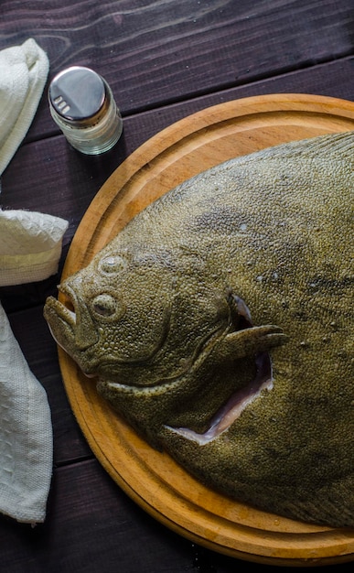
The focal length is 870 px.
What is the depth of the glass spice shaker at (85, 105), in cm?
68.0
